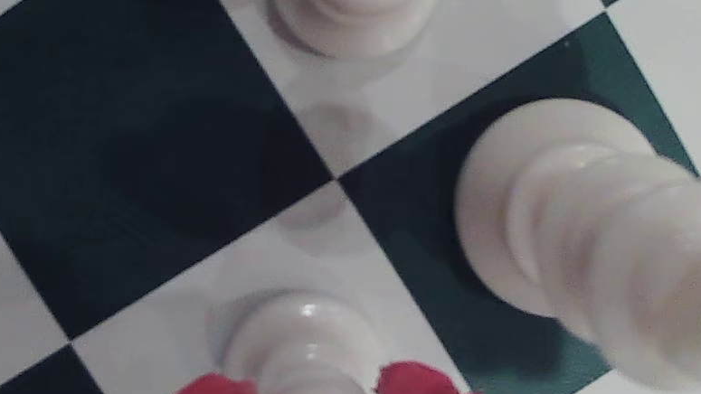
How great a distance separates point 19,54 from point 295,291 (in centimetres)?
4.1

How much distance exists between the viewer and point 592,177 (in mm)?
89

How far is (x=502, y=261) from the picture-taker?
0.117 meters

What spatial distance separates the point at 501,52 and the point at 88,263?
0.052 meters

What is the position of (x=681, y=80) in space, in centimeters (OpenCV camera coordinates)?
(3.8, -1.3, 12.2)

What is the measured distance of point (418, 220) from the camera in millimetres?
124

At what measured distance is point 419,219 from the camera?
0.124 meters

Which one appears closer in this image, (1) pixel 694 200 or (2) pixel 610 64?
(1) pixel 694 200

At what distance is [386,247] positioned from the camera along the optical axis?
4.89 inches

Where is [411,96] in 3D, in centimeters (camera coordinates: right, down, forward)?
(0.7, -1.1, 12.3)

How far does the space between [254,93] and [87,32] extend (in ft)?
0.066

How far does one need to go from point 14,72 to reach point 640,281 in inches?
3.08

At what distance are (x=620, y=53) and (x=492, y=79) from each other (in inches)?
0.60

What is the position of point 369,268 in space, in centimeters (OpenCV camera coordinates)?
(0.2, 0.8, 12.5)

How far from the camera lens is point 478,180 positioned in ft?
0.386

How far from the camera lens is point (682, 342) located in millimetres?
68

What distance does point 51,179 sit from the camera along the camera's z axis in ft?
0.404

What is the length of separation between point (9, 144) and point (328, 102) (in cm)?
3.6

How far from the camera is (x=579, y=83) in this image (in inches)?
4.82
